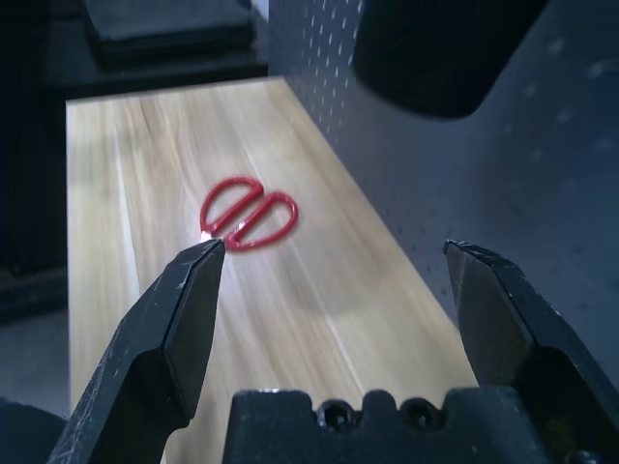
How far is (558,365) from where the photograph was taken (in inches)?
2.96

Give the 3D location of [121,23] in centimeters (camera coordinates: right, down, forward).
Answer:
(-36.5, -41.0, 75.7)

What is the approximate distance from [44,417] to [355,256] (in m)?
0.36

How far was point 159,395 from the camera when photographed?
0.09m

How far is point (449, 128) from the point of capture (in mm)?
273

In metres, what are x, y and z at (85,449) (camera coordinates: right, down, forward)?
(-0.036, 0.036, 0.062)

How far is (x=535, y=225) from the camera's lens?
0.741 ft

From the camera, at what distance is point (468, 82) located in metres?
0.15

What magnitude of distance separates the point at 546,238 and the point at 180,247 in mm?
281

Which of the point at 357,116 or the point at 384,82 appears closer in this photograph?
the point at 384,82

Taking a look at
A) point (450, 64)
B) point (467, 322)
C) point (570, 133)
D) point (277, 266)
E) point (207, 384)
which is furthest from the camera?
point (277, 266)

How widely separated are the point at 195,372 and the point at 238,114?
44.1 centimetres

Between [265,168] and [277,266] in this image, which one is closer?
[277,266]

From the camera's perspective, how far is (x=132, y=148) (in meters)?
0.43

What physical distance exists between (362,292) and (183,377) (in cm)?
25.4

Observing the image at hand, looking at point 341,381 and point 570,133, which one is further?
point 341,381

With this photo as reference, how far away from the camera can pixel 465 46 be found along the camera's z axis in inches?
5.35

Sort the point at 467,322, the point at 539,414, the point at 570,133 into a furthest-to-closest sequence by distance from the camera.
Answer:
the point at 570,133 → the point at 467,322 → the point at 539,414

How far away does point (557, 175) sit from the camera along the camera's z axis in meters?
0.21

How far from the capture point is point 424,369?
290mm

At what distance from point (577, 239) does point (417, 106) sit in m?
0.12

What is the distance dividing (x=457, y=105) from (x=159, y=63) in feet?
2.58

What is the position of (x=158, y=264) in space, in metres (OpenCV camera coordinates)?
(-0.126, 0.030, 0.329)
